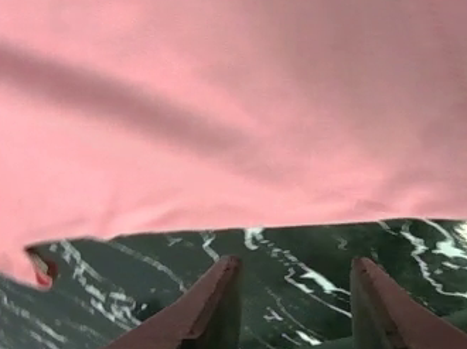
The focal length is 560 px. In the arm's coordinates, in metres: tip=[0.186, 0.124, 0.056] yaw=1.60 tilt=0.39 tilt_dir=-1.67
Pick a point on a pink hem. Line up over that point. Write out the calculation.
Pink hem: pixel (184, 37)
Going straight down, the gripper lands at: (352, 155)
Error right in the image ≈ -0.055 m
Error up in the image ≈ 0.033 m
Image right, in the arm's axes = (cos(yaw), sin(yaw)) = (cos(1.60), sin(1.60)) = (-0.029, 1.000)
Image up, in the arm's axes = (-sin(yaw), cos(yaw)) = (-1.000, -0.029)
Move = error right × image right + error up × image up = -0.055 × (-0.029, 1.000) + 0.033 × (-1.000, -0.029) = (-0.031, -0.056) m
Goal = tip + move = (0.186, 0.124) + (-0.031, -0.056) = (0.155, 0.068) m
Length of the move = √((-0.031)² + (-0.056)²) = 0.064 m
Lined up already (within 0.02 m)? 0.064 ≥ 0.02, so no
